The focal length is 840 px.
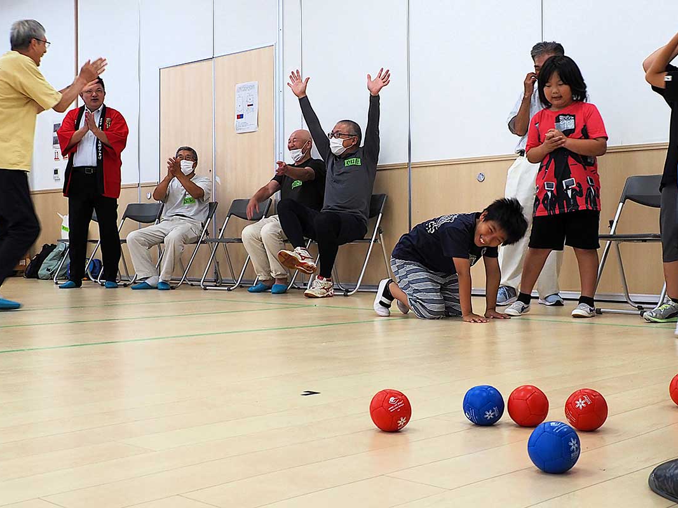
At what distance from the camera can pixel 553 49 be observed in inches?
185

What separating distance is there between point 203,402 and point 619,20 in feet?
13.7

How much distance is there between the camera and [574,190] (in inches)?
167

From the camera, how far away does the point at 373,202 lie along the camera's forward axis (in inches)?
248

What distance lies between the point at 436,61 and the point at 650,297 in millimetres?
2243

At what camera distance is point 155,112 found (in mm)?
8170

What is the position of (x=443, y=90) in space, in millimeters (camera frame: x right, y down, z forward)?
(744, -1168, 5980)

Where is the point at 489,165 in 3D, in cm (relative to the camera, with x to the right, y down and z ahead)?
(103, -61, 573)

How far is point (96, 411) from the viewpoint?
180cm

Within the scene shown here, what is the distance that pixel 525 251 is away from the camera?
16.4 feet

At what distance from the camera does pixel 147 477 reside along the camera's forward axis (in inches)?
50.2

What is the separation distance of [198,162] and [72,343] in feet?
16.1

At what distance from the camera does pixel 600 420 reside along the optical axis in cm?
161

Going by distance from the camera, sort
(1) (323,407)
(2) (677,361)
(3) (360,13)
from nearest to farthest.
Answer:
(1) (323,407) < (2) (677,361) < (3) (360,13)

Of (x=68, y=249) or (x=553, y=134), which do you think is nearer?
(x=553, y=134)

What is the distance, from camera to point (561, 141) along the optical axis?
13.9ft

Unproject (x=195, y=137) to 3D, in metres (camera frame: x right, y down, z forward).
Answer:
(-1.35, -1.10, 7.84)

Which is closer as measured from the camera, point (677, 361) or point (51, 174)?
point (677, 361)

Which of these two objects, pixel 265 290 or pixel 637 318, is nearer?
pixel 637 318

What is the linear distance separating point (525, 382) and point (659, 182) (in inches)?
114

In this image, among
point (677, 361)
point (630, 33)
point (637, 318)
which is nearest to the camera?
point (677, 361)

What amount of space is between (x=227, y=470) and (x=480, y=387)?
1.96 ft

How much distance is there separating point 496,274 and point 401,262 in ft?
1.70
